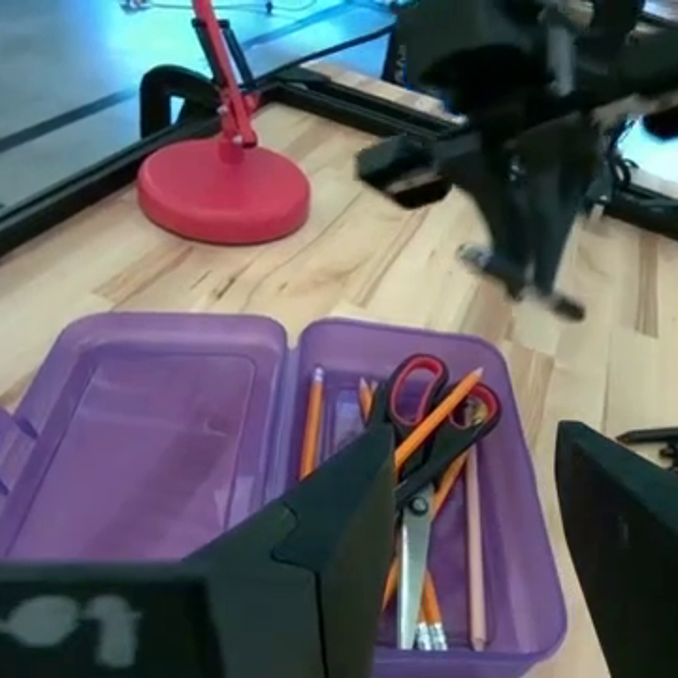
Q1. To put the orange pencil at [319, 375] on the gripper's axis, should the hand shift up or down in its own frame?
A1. Down.

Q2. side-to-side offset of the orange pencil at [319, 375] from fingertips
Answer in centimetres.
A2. Left by 8.2 centimetres.

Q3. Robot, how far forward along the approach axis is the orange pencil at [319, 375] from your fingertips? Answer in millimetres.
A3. ~279 millimetres.

